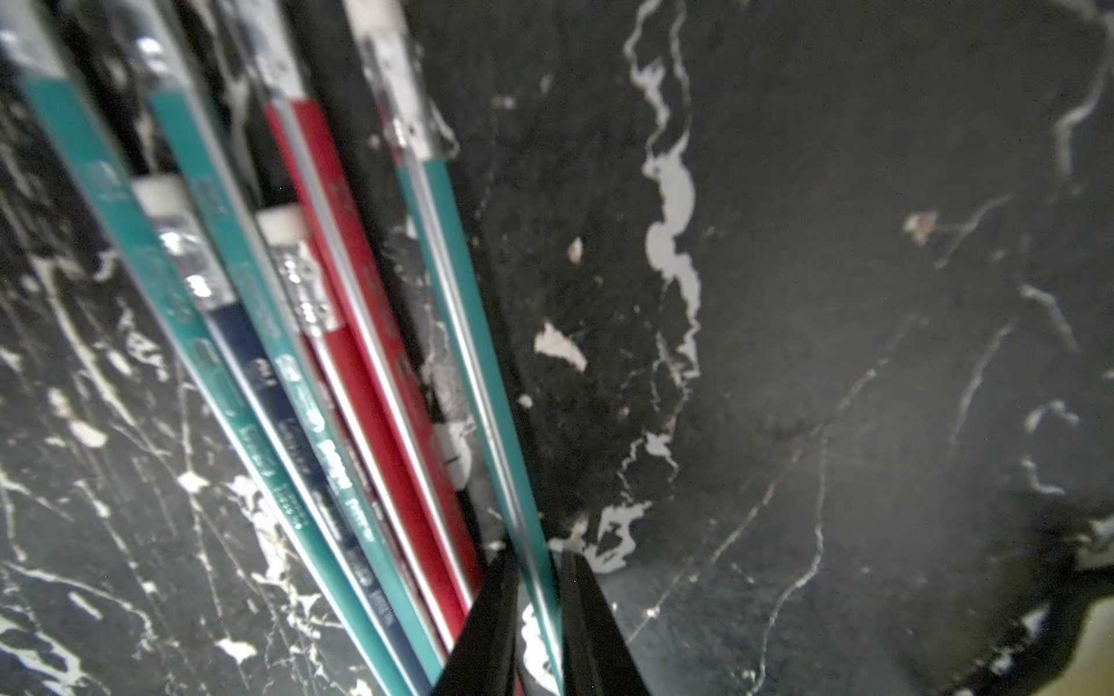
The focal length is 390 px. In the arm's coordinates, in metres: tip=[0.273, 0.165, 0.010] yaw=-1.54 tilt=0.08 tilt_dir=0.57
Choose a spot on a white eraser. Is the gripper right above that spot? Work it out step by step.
White eraser: at (280, 221)
Where the gripper would land: (542, 575)
Error right in the image ≈ -0.042 m
Error up in the image ≈ 0.078 m
Image right, in the arm's axes = (cos(yaw), sin(yaw)) = (cos(-1.54), sin(-1.54)) = (0.031, -1.000)
Image up, in the arm's axes = (-sin(yaw), cos(yaw)) = (1.000, 0.031)
Move = error right × image right + error up × image up = -0.042 × (0.031, -1.000) + 0.078 × (1.000, 0.031) = (0.077, 0.044) m
Target = tip + move = (0.273, 0.165) + (0.077, 0.044) = (0.350, 0.209) m
Length of the move = √(0.077² + 0.044²) = 0.089 m
Lined up (within 0.02 m)? 0.089 ≥ 0.02, so no
